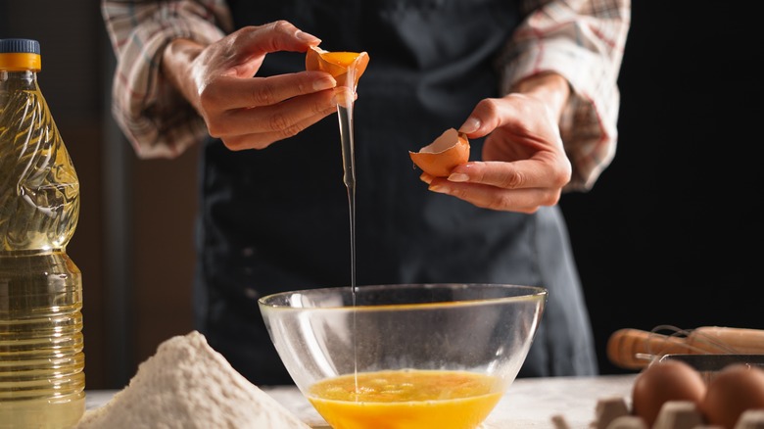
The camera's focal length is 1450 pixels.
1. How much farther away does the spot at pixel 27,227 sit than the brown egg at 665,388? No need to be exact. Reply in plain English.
Depth-wise, the spot at pixel 27,227 exceeds the brown egg at 665,388 by 163 mm.
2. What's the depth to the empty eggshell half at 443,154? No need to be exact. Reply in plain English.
The empty eggshell half at 443,154 appears at a camera distance of 1087 mm.
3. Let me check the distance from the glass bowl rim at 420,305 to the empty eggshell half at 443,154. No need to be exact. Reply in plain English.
From the glass bowl rim at 420,305 to the empty eggshell half at 443,154 it is 146 mm.
